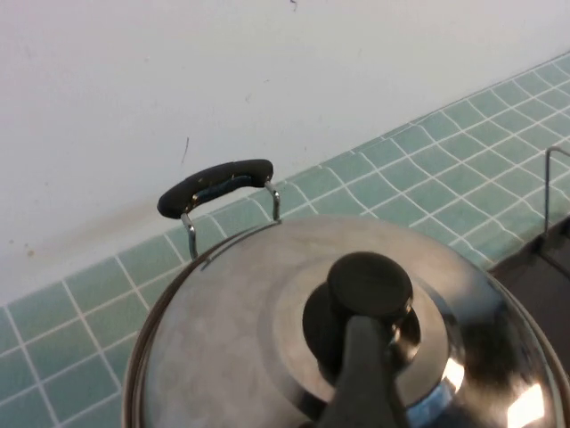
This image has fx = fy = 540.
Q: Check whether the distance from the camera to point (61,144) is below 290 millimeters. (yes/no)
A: No
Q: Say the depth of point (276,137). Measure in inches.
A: 21.2 inches
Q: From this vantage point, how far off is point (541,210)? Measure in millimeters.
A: 590 millimeters
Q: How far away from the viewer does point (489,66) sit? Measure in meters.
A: 0.670 meters
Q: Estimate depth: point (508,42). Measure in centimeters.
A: 66.5 centimeters
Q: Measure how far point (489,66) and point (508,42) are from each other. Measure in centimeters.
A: 3.6 centimeters
